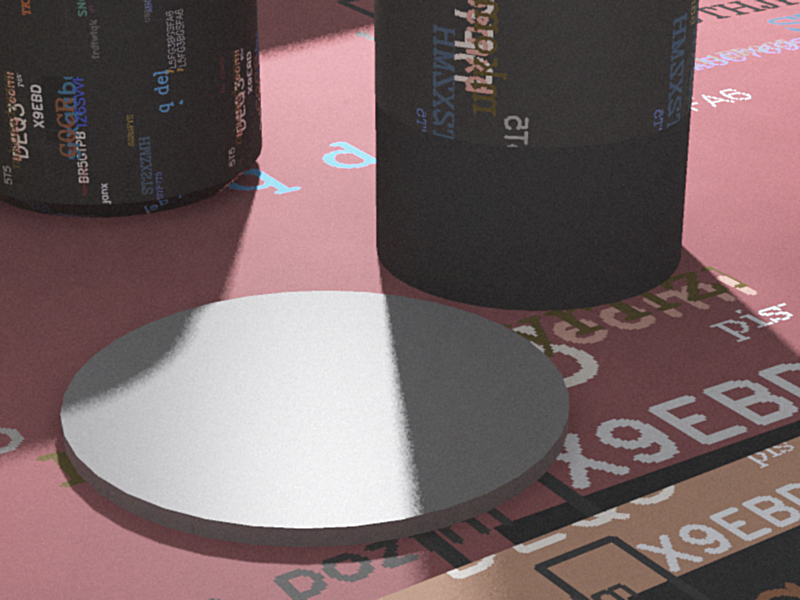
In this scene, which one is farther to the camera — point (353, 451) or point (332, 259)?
point (332, 259)

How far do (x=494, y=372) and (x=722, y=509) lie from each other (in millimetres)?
156

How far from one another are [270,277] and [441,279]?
43mm

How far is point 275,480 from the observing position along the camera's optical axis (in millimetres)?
338

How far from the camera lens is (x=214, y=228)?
462 millimetres

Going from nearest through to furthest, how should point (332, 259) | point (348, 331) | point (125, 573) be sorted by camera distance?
point (125, 573)
point (348, 331)
point (332, 259)

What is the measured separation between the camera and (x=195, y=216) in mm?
469

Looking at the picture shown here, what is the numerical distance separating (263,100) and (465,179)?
164 mm

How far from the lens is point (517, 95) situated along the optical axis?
1.295 ft

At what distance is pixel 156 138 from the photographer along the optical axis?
1.500 feet

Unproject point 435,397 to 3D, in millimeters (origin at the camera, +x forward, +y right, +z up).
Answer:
(368, 7, -20)

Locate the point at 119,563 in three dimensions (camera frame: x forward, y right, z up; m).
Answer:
(0.319, -0.050, -0.047)

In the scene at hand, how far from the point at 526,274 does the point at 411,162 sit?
37 millimetres

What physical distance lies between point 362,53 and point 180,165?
0.503 feet

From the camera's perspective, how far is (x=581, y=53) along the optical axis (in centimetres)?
39.1

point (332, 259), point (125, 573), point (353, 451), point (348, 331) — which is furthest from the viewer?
point (332, 259)

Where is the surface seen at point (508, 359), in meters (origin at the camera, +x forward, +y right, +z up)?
(0.384, 0.023, -0.013)

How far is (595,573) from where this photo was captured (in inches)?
8.30

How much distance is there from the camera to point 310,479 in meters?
0.34

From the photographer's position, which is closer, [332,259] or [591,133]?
[591,133]

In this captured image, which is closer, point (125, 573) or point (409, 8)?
point (125, 573)

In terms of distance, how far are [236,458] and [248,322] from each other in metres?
0.06

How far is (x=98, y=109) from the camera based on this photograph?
450mm
